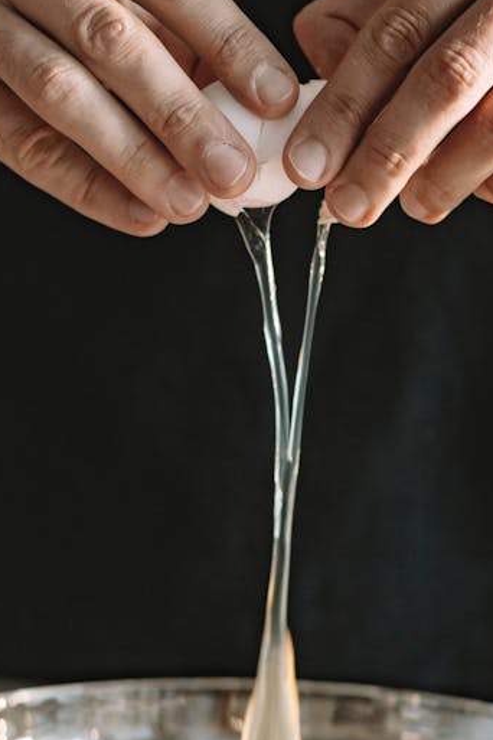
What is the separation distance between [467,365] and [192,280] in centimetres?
17

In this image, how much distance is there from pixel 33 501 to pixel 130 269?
150mm

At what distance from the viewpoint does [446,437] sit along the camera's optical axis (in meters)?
1.10

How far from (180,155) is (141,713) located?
29 cm

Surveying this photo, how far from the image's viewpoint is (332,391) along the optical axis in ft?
3.60

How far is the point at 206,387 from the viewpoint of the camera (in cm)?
110

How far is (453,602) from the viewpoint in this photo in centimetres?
110

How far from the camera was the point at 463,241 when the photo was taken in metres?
1.10

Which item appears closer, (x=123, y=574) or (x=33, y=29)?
(x=33, y=29)

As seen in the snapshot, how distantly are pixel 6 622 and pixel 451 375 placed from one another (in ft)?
0.99

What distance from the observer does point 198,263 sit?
1095mm

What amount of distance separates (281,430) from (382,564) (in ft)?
1.03

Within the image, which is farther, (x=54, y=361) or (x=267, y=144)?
(x=54, y=361)

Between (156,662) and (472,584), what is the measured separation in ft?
0.63

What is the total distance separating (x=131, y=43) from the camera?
0.71 m

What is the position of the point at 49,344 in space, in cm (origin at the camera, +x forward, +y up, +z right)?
(112, 2, -12)

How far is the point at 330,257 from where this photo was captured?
1.10 metres

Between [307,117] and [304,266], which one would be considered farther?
[304,266]

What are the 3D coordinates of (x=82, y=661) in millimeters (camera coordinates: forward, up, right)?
(1110, -171, -96)

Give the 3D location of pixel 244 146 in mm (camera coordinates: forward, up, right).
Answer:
(722, 85, -1)

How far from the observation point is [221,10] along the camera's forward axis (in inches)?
28.8
